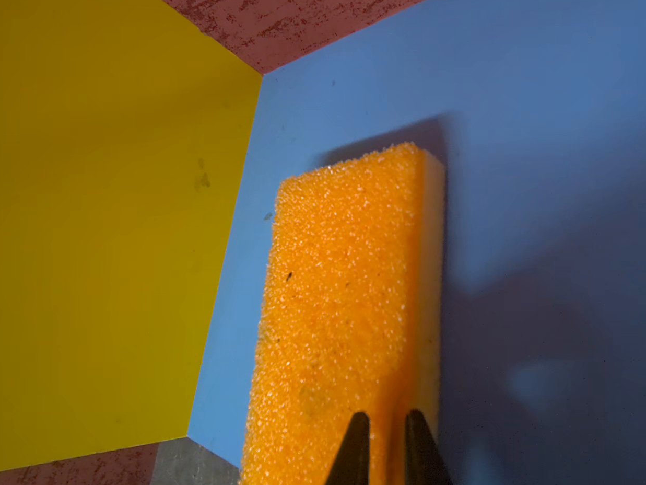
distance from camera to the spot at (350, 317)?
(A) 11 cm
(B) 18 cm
A
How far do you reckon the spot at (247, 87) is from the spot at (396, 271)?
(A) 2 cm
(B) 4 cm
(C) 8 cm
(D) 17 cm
D
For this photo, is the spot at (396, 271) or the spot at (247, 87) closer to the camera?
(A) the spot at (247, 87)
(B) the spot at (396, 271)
B
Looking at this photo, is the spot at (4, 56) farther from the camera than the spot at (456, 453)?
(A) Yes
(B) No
A
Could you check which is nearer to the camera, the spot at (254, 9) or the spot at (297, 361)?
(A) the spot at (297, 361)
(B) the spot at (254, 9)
A
